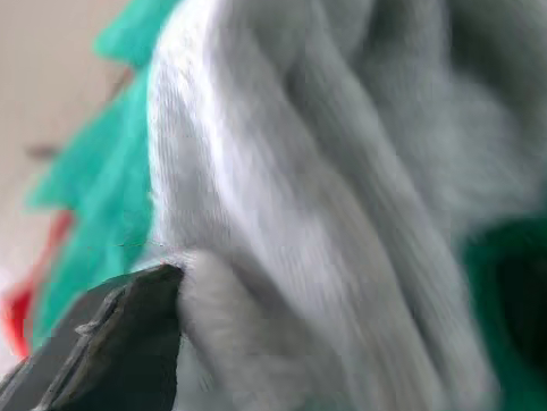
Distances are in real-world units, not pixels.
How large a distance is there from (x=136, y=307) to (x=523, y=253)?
0.069 meters

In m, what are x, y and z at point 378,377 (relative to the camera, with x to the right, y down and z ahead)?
(0.015, 0.025, 0.062)

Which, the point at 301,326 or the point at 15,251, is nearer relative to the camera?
the point at 301,326

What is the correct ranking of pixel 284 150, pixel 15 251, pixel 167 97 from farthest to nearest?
pixel 15 251 > pixel 167 97 > pixel 284 150

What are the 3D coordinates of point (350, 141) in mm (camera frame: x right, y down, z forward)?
(11, -9, 64)

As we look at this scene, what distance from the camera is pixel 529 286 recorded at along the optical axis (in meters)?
0.076

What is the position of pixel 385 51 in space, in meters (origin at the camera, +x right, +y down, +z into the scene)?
(0.018, -0.024, 0.070)

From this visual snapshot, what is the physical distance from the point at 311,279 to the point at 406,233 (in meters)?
0.016

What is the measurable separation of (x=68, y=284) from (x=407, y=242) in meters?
0.106

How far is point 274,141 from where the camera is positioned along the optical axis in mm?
64

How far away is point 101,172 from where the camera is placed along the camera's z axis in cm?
14.1

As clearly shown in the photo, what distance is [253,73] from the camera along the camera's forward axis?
0.064 metres

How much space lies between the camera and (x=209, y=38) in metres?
0.064

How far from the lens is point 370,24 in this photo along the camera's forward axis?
69 millimetres

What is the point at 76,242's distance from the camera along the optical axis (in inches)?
5.29

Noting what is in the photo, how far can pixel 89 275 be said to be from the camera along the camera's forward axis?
0.131m

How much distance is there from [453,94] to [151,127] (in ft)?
0.196

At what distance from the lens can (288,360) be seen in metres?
0.075

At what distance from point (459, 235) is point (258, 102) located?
0.135ft

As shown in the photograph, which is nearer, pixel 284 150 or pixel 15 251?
pixel 284 150

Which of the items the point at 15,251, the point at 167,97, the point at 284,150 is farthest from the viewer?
the point at 15,251

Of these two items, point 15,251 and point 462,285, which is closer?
point 462,285

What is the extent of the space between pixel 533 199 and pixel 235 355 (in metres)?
0.059
